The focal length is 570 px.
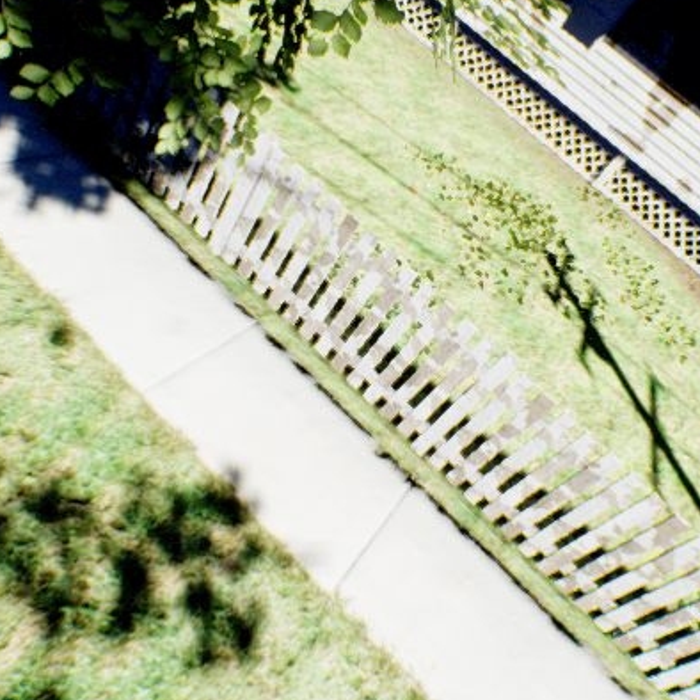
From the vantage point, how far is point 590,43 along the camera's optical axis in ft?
63.3

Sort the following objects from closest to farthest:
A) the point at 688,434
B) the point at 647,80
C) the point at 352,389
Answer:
the point at 352,389, the point at 688,434, the point at 647,80

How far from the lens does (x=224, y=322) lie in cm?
461

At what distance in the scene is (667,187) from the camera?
11.5 metres

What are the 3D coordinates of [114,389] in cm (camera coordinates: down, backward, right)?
(23, -383, -150)

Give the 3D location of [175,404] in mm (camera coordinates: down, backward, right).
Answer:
(337, -3977, -1159)

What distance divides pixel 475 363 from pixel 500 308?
10.2 feet

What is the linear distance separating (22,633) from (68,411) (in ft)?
3.89

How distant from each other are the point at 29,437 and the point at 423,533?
2.65m

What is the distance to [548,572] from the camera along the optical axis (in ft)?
15.2

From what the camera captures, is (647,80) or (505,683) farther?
(647,80)

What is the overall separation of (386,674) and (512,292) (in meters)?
5.10

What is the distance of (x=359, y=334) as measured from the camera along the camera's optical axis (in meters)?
4.63

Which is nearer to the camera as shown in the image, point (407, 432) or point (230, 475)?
point (230, 475)

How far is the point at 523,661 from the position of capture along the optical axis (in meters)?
4.06

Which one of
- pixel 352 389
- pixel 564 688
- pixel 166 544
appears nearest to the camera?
pixel 166 544

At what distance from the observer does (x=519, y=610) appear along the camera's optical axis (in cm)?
430

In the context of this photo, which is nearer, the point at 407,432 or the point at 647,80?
the point at 407,432

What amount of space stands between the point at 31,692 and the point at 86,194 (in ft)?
11.4

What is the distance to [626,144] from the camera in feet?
38.3

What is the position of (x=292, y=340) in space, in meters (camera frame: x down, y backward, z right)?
(-0.11, -4.83, -0.47)

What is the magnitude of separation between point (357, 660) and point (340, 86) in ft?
27.0

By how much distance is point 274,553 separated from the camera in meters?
3.68
